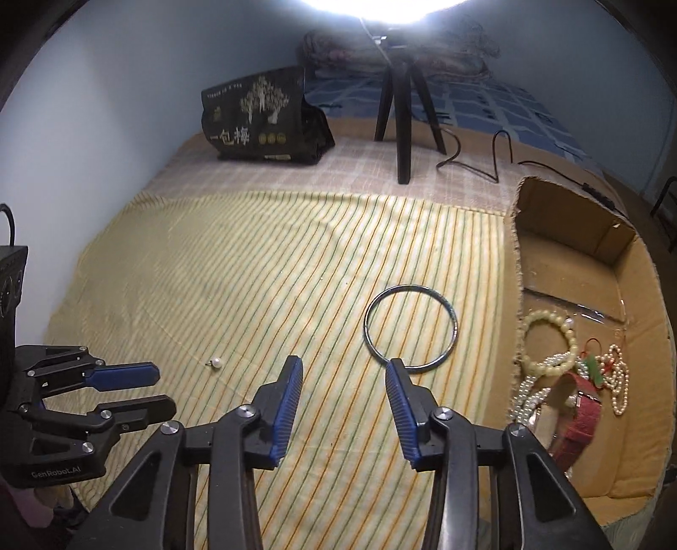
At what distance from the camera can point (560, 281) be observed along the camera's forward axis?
0.176 m

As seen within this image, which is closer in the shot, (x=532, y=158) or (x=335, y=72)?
(x=532, y=158)

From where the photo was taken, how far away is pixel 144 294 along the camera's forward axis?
24.6 centimetres

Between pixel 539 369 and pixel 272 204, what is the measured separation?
0.312 meters

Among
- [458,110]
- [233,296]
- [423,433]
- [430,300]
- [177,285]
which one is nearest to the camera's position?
[423,433]

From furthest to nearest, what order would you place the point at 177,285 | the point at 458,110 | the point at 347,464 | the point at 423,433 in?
the point at 458,110, the point at 177,285, the point at 347,464, the point at 423,433

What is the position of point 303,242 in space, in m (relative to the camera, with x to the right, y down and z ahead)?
(-0.036, -0.051, 0.249)

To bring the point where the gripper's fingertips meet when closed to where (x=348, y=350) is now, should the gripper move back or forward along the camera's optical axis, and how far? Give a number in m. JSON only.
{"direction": "forward", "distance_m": 0.054}

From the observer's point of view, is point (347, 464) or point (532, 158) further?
point (532, 158)

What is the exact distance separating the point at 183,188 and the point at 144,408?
15.42 inches

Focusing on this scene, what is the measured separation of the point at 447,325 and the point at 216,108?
47.0 centimetres

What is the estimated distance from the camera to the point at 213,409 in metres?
0.170

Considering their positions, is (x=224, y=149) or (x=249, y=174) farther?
(x=224, y=149)

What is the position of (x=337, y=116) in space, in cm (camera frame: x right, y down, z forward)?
(-0.8, -38.6, 46.9)

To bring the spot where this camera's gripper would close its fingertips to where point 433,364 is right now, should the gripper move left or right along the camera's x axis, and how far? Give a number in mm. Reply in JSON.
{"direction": "right", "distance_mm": 62}

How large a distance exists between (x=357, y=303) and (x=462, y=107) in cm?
65.3

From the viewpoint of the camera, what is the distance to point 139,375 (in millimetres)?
134

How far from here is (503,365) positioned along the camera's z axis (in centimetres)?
12.7

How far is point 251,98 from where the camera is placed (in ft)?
0.946

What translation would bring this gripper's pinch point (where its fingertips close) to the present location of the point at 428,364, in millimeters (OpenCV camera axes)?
(59, 11, 36)

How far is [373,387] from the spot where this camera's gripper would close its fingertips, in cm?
5.0

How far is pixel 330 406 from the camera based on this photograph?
163 millimetres

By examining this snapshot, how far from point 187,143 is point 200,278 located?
50.3 cm

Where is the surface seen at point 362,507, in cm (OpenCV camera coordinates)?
(1.4, 13.4, 12.3)

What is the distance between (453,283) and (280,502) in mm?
211

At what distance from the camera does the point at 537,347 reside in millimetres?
154

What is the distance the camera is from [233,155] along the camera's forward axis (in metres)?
0.385
